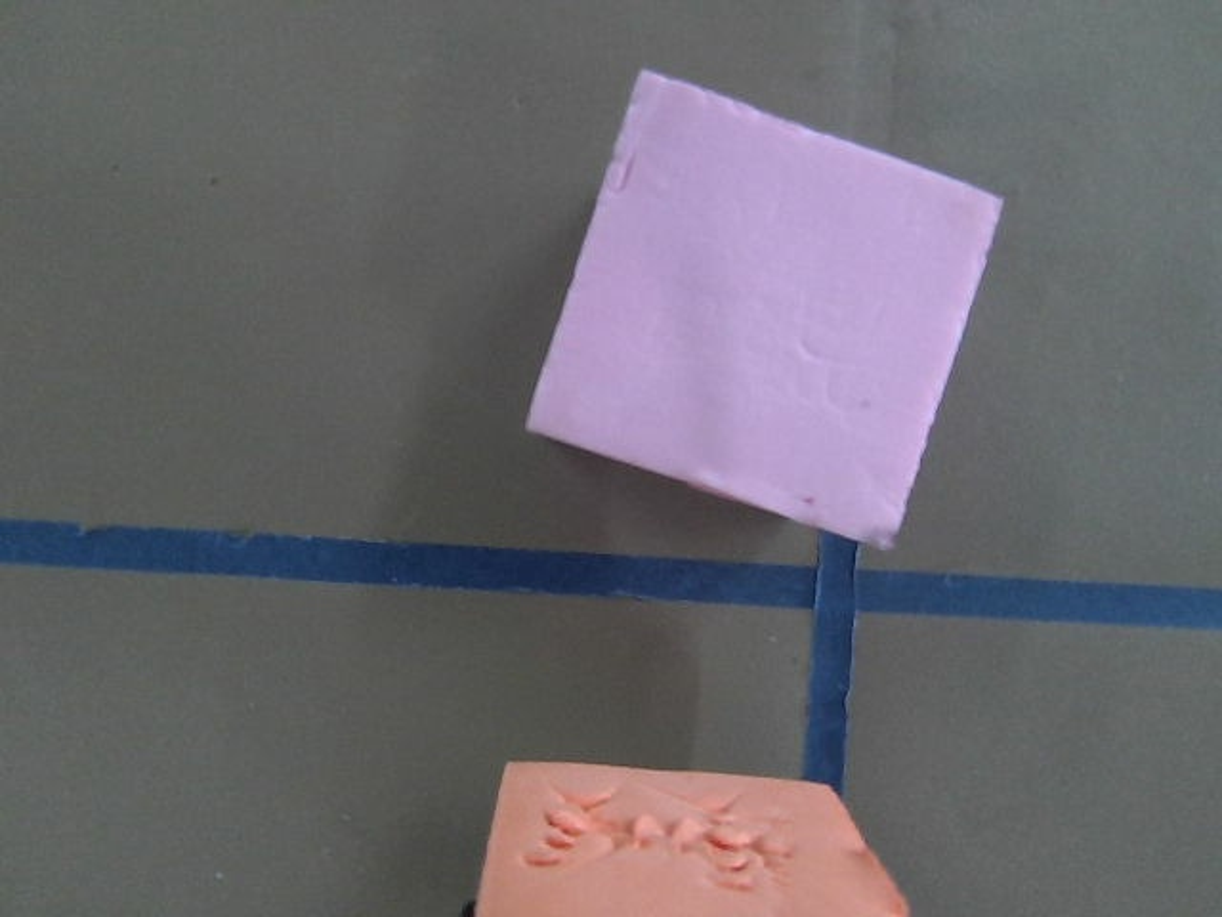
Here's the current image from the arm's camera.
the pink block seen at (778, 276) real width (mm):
61
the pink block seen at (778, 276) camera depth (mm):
140
